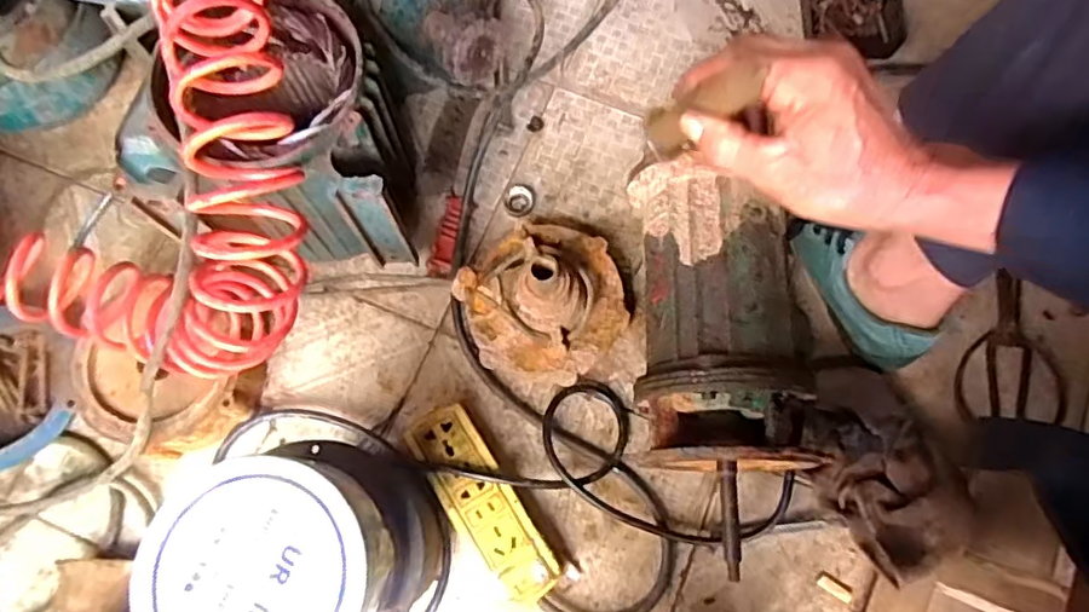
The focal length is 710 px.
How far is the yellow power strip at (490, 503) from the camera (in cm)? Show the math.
Endpoints: (426, 414), (540, 599)
Real span ≈ 19.2 cm
Span in the image = √((540 − 426)² + (599 − 414)²) = 217 px
Distance from the camera = focal length × real span / span in the image = 710 × 19.2 / 217 = 62.8 cm
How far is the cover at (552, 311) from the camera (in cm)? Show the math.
Endpoints: (452, 296), (626, 296)
Real span ≈ 15.6 cm
Span in the image = 626 − 452 = 174 px
Distance from the camera = focal length × real span / span in the image = 710 × 15.6 / 174 = 63.7 cm
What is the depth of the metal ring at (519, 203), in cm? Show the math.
Endpoints: (519, 183), (519, 217)
Real span ≈ 3.5 cm
Span in the image = 217 − 183 = 34 px
Distance from the camera = focal length × real span / span in the image = 710 × 3.5 / 34 = 73.1 cm
